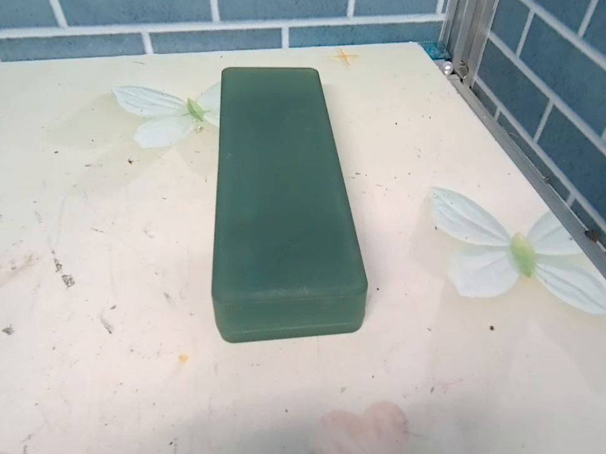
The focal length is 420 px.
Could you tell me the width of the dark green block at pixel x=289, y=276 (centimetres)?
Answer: 6.5
